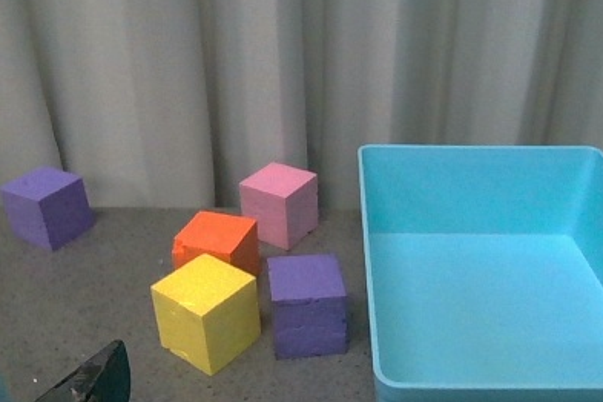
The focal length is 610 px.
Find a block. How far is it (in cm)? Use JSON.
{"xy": [206, 304], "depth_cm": 44.9}
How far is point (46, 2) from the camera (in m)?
0.61
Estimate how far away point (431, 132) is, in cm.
71.9
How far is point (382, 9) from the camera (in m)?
0.62
